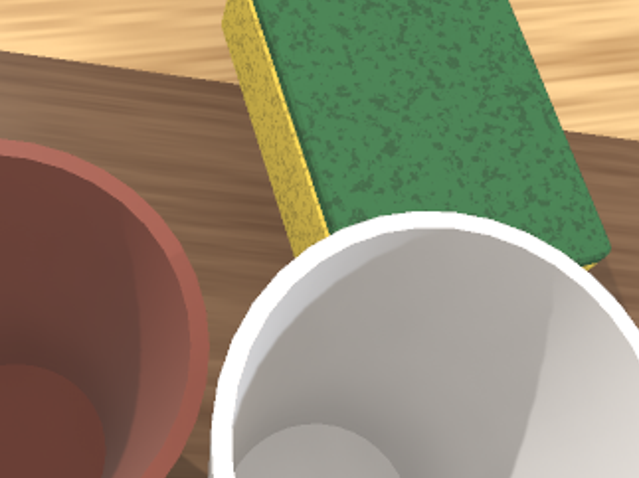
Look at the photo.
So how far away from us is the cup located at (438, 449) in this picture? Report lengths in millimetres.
243 mm

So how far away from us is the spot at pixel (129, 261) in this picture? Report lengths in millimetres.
188 mm

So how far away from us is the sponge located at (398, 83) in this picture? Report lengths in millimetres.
264 mm

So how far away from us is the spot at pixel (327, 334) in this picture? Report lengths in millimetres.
208 mm

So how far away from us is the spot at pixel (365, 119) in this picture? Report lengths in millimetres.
258 mm

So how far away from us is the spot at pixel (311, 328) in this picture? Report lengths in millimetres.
199 mm

